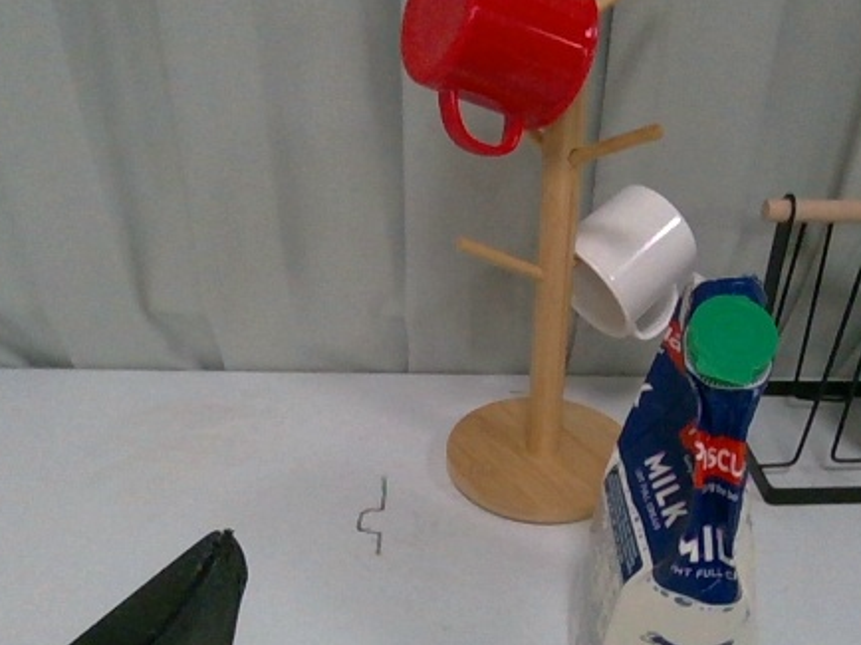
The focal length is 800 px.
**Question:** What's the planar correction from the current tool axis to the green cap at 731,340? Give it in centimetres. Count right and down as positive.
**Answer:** +7.7, +5.5

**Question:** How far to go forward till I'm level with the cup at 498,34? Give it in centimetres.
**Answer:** 29.8

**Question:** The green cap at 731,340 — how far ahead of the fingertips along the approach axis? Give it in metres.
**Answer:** 0.161

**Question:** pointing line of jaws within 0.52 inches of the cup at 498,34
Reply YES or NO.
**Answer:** NO

